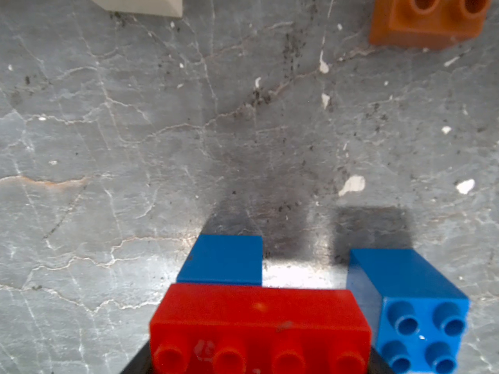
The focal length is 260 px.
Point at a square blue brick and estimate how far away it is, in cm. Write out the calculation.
Position in the image: (422, 328)
Edges: (409, 372), (411, 250)
Apparent span = √((411 - 409)² + (372 - 250)²) = 122 px
Actual span ≈ 4.9 cm
Depth = focal length · actual span / apparent span = 260 · 4.9 / 122 = 10.4 cm
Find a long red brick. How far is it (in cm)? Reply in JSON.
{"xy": [260, 352], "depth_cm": 7.7}
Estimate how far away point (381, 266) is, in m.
0.116
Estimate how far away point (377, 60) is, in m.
0.110
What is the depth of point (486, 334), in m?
0.142
